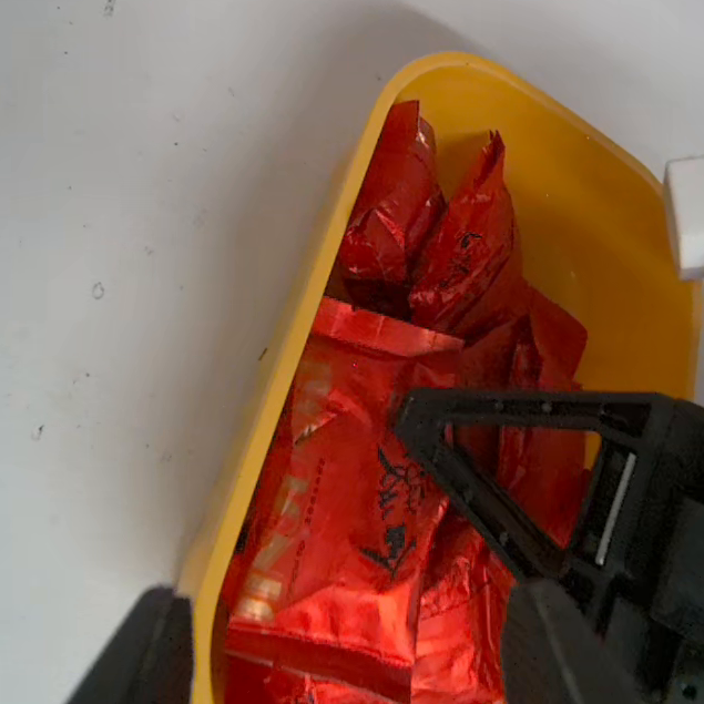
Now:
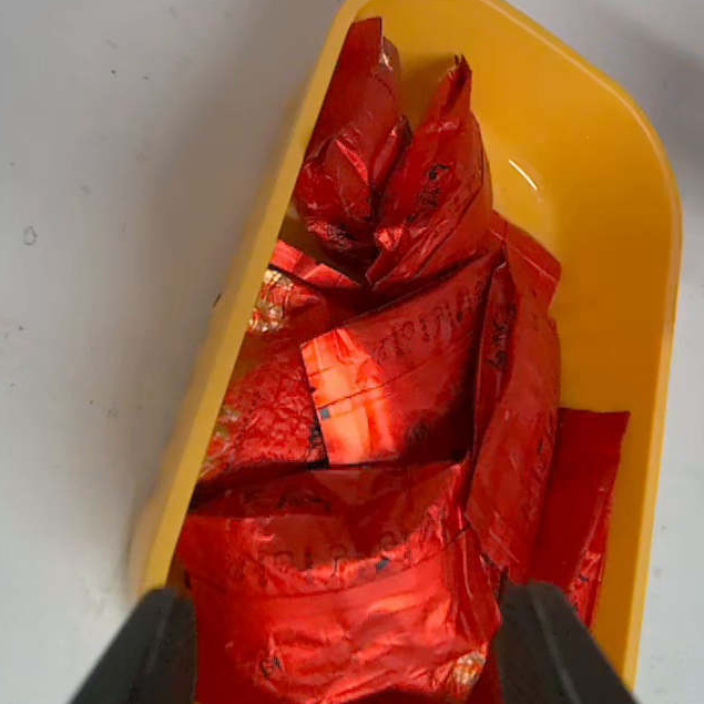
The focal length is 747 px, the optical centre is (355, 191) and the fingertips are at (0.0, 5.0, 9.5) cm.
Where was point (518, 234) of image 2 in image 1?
[544, 302]
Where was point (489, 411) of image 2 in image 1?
[513, 468]
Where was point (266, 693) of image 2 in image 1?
out of view
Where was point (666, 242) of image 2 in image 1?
[686, 312]
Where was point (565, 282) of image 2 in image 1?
[590, 348]
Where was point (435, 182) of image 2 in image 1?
[467, 250]
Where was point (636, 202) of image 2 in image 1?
[658, 274]
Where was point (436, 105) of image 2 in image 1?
[470, 178]
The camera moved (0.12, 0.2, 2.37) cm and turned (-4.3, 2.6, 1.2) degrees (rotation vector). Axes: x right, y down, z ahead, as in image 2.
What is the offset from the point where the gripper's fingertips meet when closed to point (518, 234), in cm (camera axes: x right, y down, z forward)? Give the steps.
In image 1: (544, 302)
Lens distortion: small
Corrected for the turn = (544, 302) rotated by (4.3, -2.6, -1.2) degrees = (509, 241)
Parallax in x = 509 - 518 = -9 px, too small to triangulate
Estimated depth ≈ 32.8 cm
Right of the camera = (x - centre x) * depth / focal length = (518 - 355) * 32.8 / 747 = 7.2 cm
Down from the camera = (y - centre y) * depth / focal length = (234 - 191) * 32.8 / 747 = 1.9 cm
From the fingertips = (right, down, depth) - fingertips = (7.2, 1.9, 32.8) - (0.0, 5.0, 9.5) = (7.2, -3.1, 23.3) cm
Between the fingers? no
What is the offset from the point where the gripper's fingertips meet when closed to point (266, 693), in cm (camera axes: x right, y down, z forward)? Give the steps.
In image 1: out of view, so can't triangulate
Estimated depth ≈ 20.3 cm
Right of the camera ≈ -2.4 cm
Down from the camera ≈ 12.8 cm
From the fingertips = (right, down, depth) - fingertips = (-2.4, 12.8, 20.3) - (0.0, 5.0, 9.5) = (-2.4, 7.8, 10.8) cm
Between the fingers? no
